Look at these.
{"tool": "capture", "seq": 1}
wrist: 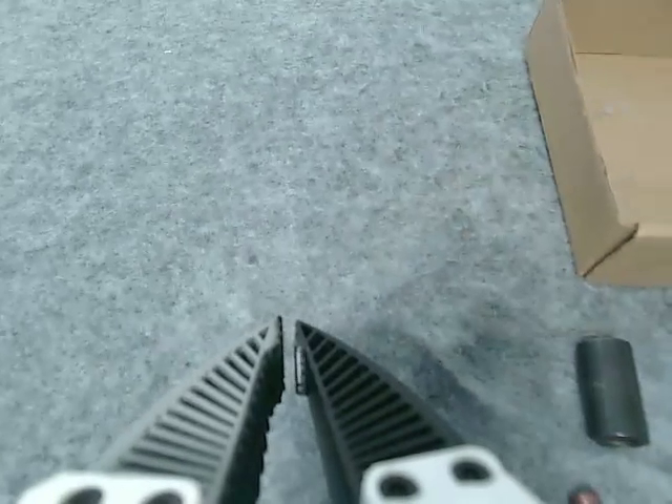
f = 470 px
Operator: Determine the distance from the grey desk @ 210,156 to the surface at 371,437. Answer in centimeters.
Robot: 18.6cm
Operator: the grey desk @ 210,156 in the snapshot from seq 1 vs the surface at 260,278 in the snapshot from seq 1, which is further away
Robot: the grey desk @ 210,156 in the snapshot from seq 1
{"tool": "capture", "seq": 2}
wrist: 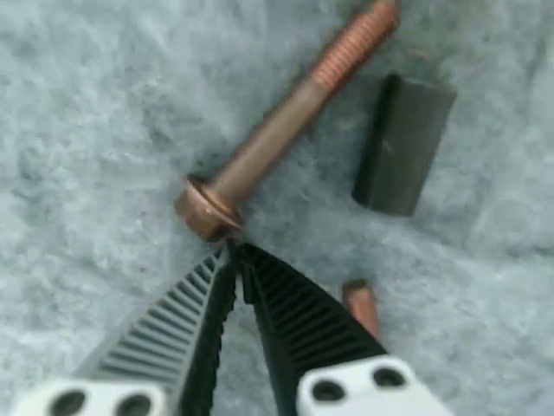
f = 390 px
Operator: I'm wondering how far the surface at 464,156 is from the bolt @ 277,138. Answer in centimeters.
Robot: 6.0cm
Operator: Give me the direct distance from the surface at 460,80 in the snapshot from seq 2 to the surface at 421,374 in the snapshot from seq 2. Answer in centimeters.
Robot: 10.3cm
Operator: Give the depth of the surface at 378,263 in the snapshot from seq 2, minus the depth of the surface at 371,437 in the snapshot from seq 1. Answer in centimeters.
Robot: 4.7cm
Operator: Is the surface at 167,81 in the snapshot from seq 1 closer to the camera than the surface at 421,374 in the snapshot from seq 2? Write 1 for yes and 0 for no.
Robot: 0
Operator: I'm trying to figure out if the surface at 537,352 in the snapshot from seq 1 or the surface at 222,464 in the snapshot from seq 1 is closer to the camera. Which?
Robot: the surface at 222,464 in the snapshot from seq 1
